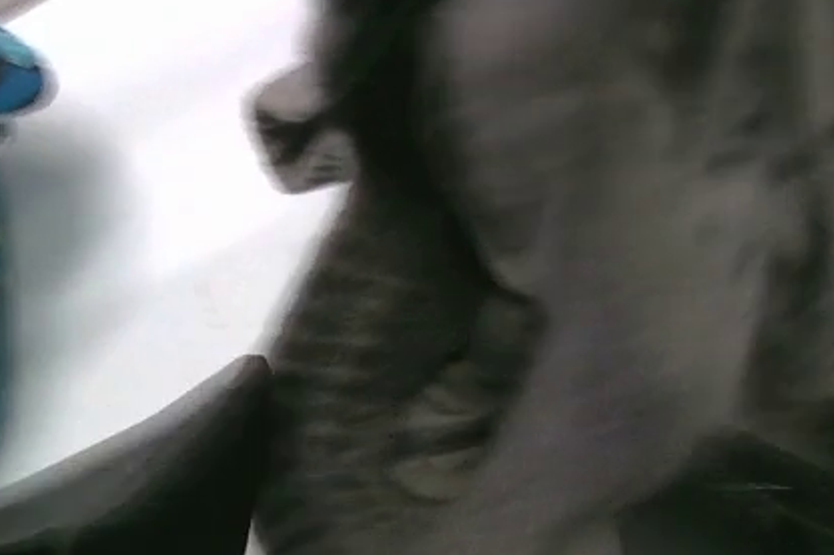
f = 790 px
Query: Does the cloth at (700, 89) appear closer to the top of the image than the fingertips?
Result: yes
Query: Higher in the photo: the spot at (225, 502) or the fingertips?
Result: the fingertips
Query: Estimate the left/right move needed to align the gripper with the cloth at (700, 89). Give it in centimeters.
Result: right: 3.8 cm
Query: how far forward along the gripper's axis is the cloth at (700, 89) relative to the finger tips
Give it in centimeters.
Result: 0.8 cm
